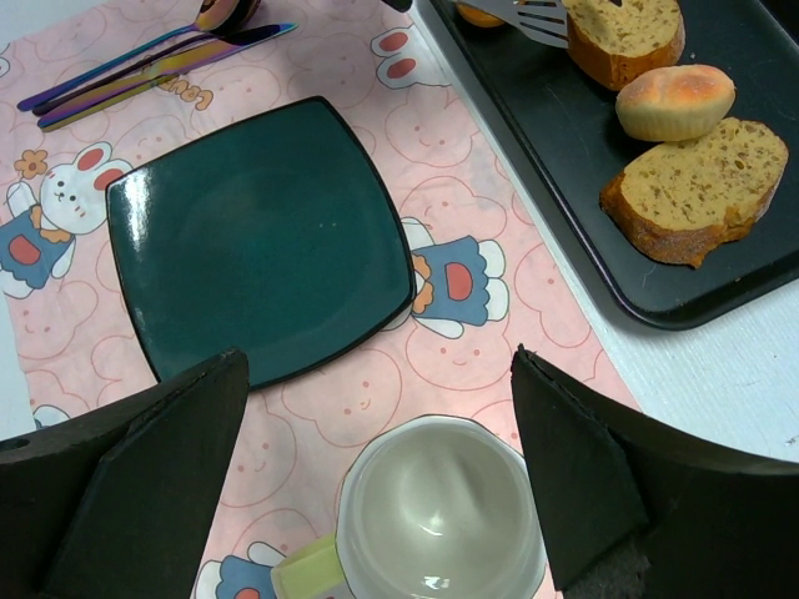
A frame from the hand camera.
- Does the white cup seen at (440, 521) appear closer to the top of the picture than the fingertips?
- No
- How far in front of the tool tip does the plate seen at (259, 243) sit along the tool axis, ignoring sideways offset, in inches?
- 6.3 inches
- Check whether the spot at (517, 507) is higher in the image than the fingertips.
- No
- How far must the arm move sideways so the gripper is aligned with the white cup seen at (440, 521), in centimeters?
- Right: 2.9 centimeters
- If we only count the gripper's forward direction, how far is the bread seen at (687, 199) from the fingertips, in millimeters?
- 165 millimeters
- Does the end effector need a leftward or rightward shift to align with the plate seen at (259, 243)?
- Left
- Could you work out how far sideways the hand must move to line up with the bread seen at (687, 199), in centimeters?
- Right: 18.6 centimeters
